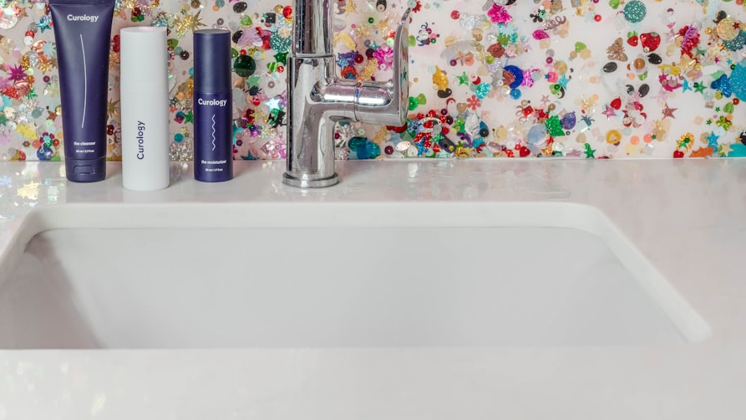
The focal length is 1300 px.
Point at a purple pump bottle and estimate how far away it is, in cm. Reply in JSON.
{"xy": [212, 105], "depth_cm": 104.2}
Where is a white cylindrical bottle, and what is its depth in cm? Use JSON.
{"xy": [144, 107], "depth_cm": 103.4}
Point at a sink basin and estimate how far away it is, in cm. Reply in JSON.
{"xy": [324, 279], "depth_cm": 101.2}
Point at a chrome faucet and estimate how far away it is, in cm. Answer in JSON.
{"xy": [317, 29], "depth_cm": 104.1}
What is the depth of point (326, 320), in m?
0.997
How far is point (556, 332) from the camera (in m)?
0.961
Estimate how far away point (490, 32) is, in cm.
112.6
